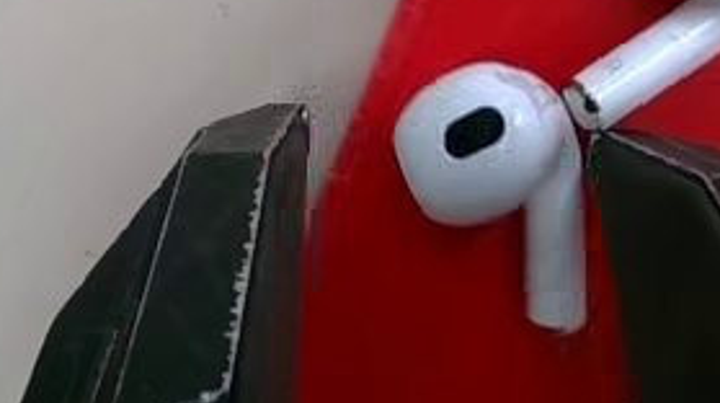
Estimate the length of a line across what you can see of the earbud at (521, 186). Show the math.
Actual size ≈ 2.4 cm
Edges: (423, 87), (581, 246)
Size in the image = √((581 - 423)² + (246 - 87)²) = 224 px
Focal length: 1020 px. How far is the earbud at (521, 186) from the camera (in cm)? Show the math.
Distance = focal length × actual size / size in the image = 1020 × 2.4 / 224 = 10.9 cm
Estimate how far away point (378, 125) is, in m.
0.113
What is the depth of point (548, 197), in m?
0.108
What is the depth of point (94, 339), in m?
0.065
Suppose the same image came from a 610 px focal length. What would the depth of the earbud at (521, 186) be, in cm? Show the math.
Distance = focal length × actual size / size in the image = 610 × 2.4 / 224 = 6.5 cm
